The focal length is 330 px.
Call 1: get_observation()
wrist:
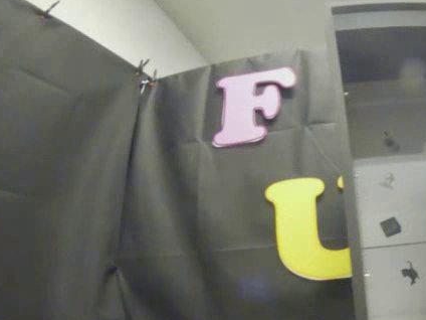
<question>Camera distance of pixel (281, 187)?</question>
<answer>939 millimeters.</answer>
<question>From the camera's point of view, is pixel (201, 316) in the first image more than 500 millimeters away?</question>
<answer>Yep.</answer>
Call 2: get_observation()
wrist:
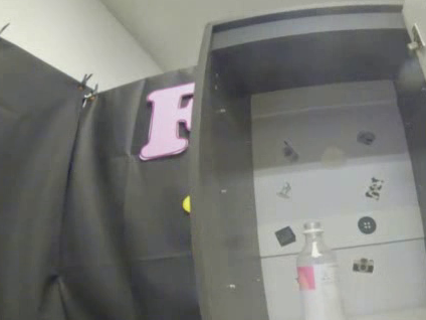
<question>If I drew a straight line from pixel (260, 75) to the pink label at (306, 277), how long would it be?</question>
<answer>546 millimeters or so.</answer>
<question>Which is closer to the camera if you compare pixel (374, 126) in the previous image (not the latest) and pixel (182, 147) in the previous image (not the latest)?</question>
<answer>Pixel (374, 126) in the previous image (not the latest) is closer.</answer>
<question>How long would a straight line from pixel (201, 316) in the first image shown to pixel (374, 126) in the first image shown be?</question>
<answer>They're about 800 millimeters apart.</answer>
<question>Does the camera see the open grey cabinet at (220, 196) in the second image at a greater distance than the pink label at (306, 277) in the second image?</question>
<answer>Yep.</answer>
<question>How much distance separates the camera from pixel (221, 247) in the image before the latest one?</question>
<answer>Close to 948 millimeters.</answer>
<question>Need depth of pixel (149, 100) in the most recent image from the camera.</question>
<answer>About 1326 millimeters from the camera.</answer>
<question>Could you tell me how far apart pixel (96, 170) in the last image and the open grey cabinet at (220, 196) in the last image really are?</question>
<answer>About 846 millimeters, straight-line.</answer>
